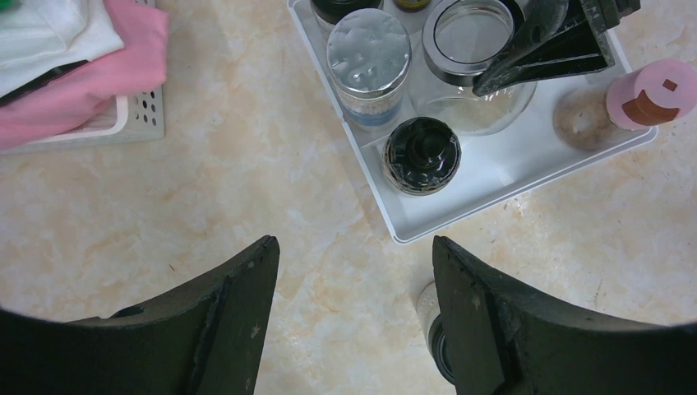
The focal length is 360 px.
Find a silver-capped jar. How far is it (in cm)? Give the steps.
Pixel: (369, 45)
Edges: (327, 60), (406, 77)
Apparent span = sqrt((406 - 327)^2 + (77 - 60)^2) = 81 px
True span: about 5.4 cm
Depth = focal length * true span / apparent span = 360 * 5.4 / 81 = 24.0 cm
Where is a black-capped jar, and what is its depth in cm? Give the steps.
Pixel: (422, 154)
Edges: (422, 117), (422, 195)
Apparent span = 195 - 117 = 78 px
True span: about 6.0 cm
Depth = focal length * true span / apparent span = 360 * 6.0 / 78 = 27.7 cm
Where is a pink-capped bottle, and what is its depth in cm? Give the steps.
Pixel: (603, 113)
Edges: (617, 79), (637, 132)
Apparent span = sqrt((637 - 617)^2 + (132 - 79)^2) = 57 px
True span: about 4.6 cm
Depth = focal length * true span / apparent span = 360 * 4.6 / 57 = 29.1 cm
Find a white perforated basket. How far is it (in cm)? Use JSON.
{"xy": [129, 123], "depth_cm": 33.1}
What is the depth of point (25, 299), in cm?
41.7
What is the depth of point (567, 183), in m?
0.37
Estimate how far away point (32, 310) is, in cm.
41.6
